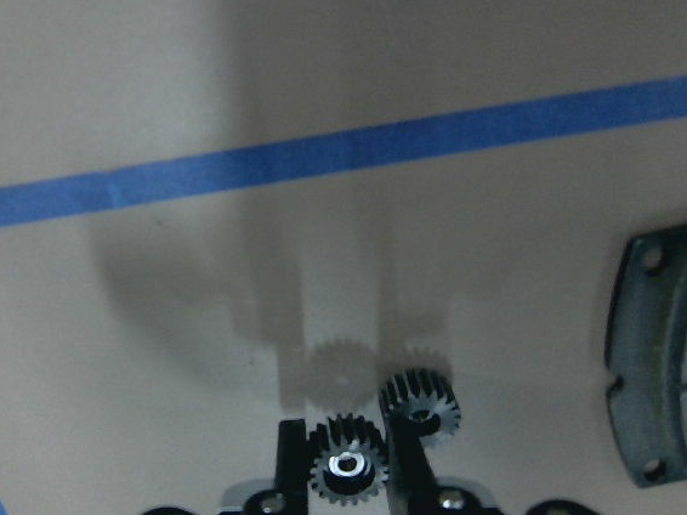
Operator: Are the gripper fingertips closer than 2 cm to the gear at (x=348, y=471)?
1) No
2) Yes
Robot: 2
